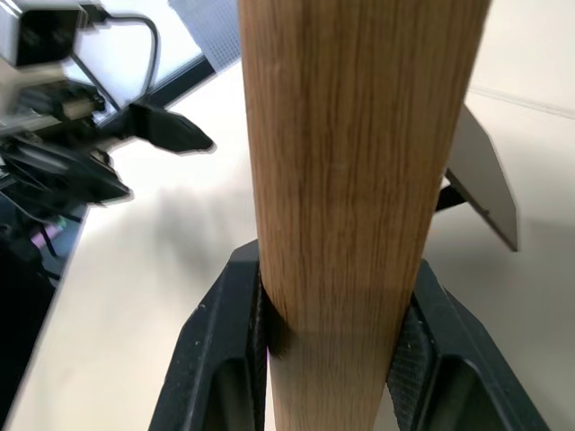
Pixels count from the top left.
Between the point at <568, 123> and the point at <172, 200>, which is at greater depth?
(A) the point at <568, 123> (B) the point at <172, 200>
B

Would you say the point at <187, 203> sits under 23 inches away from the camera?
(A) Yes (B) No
A

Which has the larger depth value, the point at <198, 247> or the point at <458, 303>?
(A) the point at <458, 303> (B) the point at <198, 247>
B

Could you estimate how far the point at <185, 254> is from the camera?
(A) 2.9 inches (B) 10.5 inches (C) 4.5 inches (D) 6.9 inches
B

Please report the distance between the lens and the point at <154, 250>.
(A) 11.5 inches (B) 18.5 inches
A

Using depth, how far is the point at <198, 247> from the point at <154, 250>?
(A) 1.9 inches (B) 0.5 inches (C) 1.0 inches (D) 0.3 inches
A

